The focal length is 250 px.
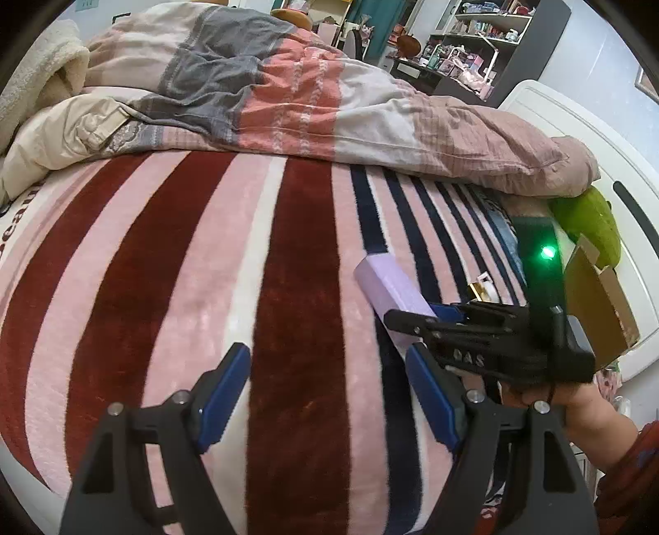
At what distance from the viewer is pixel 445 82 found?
0.96 metres

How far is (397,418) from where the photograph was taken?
17.8cm

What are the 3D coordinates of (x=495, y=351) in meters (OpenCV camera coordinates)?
(0.096, 0.042, 0.118)

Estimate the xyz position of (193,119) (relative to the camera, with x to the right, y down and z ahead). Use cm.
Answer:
(-20.2, -23.9, 28.3)

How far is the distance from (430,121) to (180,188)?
43.8 cm

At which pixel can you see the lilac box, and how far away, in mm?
(391, 292), 219 mm

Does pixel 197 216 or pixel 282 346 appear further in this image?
pixel 197 216

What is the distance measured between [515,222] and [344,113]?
33.3cm

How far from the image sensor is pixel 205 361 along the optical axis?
0.521 ft

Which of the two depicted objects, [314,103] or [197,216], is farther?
[314,103]

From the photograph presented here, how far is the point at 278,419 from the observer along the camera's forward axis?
0.15 meters

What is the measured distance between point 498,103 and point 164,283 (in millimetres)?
1708

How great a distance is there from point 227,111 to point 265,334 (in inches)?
12.98

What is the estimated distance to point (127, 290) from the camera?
6.42 inches

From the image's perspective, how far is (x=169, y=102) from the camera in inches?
10.37

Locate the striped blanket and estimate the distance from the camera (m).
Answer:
(164, 266), 0.189 m

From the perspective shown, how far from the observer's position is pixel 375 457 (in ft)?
0.50

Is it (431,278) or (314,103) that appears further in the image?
(314,103)

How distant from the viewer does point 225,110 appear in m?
0.29
